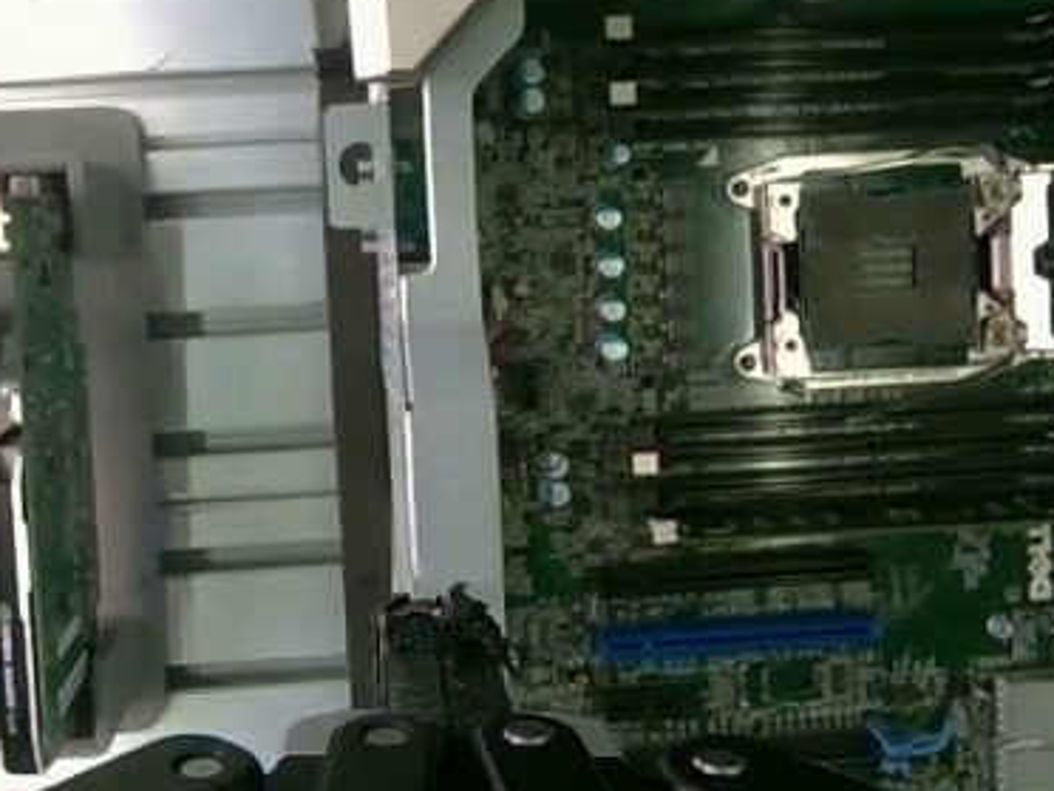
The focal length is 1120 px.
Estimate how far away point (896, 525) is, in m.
0.34
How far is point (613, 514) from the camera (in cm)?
35.7
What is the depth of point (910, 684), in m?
0.36
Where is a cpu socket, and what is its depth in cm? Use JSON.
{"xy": [885, 242], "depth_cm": 35.8}
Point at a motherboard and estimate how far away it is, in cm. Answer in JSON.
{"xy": [891, 310], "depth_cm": 35.9}
